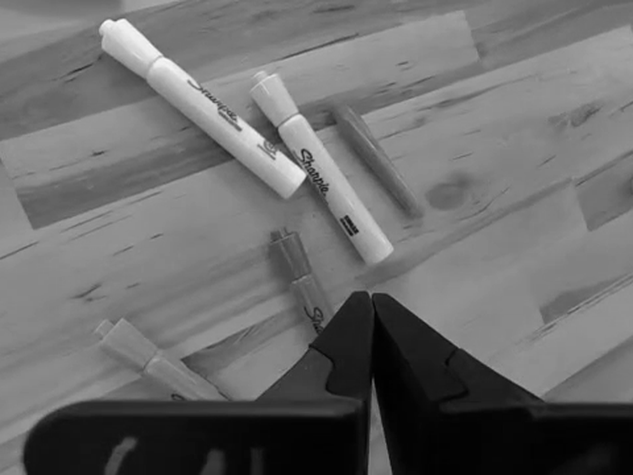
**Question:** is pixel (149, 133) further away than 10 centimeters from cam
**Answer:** Yes.

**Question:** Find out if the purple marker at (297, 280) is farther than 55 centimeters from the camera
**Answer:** No.

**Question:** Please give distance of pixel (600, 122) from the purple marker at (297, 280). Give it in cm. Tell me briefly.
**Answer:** ~25.2 centimeters

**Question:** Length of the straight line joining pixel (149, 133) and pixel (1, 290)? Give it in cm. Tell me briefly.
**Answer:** Roughly 10.3 centimeters in a straight line.

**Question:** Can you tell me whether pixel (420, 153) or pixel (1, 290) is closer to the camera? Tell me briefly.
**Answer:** Looks like pixel (1, 290).

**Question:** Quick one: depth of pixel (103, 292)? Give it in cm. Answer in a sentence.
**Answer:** The depth is 22.0 centimeters.

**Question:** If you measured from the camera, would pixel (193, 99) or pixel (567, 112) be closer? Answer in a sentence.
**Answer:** That's pixel (193, 99).

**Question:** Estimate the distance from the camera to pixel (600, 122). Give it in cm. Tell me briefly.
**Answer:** 30.0 centimeters from the camera.

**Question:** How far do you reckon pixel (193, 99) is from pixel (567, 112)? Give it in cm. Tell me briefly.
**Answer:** 25.2 centimeters

